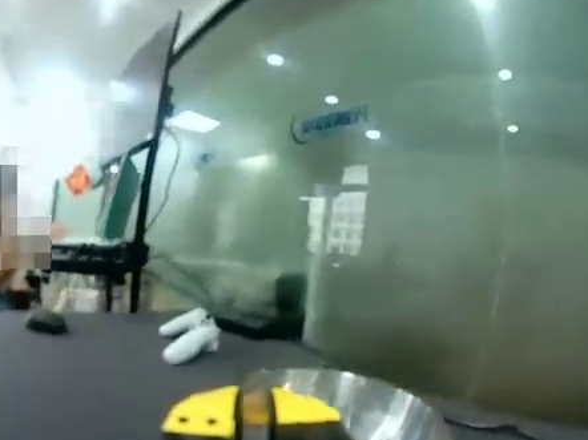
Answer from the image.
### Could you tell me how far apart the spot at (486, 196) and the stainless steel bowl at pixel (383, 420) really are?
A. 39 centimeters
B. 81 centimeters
A

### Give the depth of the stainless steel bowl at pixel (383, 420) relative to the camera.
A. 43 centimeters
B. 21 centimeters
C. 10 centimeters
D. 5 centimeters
B

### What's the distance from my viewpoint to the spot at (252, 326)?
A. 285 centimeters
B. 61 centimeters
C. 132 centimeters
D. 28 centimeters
B

